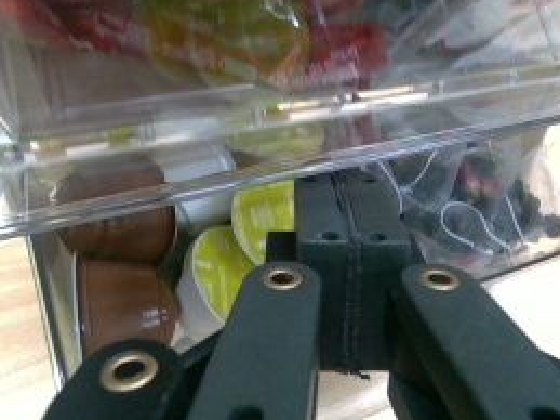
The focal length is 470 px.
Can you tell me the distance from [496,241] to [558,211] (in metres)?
0.047

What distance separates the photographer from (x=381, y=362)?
8.9 cm

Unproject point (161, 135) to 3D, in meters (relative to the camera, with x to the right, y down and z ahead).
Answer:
(-0.042, -0.026, 0.168)

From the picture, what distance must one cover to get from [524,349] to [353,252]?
3.4 cm

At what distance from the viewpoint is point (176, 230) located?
0.199m

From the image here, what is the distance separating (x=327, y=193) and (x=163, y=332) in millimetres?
99

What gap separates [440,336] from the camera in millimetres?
62

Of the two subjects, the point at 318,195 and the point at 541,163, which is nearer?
the point at 318,195

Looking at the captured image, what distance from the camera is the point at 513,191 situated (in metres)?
0.249

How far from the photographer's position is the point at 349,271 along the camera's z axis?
8.7 centimetres

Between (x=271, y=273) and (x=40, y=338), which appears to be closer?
(x=271, y=273)

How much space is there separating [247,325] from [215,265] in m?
0.116

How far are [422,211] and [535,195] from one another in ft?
0.210

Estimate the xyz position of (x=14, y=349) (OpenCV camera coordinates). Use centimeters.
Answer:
(-13.0, 6.8, 23.4)

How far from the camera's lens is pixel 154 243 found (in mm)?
194

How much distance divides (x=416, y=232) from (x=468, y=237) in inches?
1.04

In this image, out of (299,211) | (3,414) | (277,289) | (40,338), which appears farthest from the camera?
(40,338)

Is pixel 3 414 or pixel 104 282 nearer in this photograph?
pixel 104 282

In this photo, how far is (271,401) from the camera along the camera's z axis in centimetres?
5.3

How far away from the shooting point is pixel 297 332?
0.064 meters

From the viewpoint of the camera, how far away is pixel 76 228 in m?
0.183

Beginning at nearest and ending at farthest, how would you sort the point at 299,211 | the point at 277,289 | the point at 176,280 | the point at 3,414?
the point at 277,289 < the point at 299,211 < the point at 176,280 < the point at 3,414

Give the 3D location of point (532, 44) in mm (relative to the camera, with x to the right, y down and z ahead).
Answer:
(99, -65, 179)
